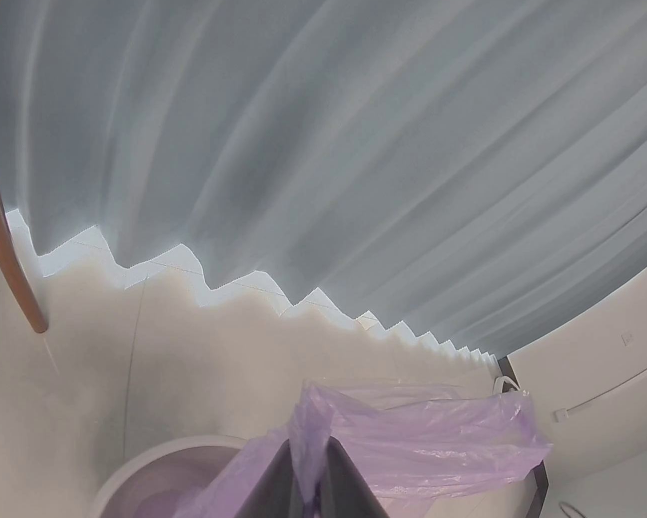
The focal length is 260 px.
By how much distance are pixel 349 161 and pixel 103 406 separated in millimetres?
570

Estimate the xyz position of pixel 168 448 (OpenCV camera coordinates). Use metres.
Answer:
(-0.128, 0.152, 0.154)

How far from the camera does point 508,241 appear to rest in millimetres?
605

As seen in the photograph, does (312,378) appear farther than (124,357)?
Yes

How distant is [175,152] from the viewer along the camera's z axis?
312mm

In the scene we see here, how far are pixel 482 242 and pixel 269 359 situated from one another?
598 mm

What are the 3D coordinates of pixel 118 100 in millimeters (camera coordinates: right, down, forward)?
(-265, -227, 264)

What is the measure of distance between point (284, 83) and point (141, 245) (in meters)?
0.35

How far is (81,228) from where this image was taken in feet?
1.23

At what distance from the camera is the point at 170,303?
0.47 m

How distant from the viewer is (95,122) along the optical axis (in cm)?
26.1

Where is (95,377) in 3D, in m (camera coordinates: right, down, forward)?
(-0.368, 0.177, 0.295)

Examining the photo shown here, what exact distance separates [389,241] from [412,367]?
0.54 m

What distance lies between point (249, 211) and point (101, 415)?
0.41 metres

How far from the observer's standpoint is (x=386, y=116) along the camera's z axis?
1.264ft

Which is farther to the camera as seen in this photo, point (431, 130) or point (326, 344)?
point (326, 344)

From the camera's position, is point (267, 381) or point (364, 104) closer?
point (364, 104)

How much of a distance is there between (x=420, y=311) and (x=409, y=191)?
0.52 m

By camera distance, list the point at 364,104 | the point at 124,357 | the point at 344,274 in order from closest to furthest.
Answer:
the point at 364,104, the point at 124,357, the point at 344,274

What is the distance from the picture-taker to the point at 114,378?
0.32 meters

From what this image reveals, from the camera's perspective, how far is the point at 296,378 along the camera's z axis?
0.55m

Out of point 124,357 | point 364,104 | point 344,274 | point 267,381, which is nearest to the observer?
point 364,104

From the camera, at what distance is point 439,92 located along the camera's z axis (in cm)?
36.4
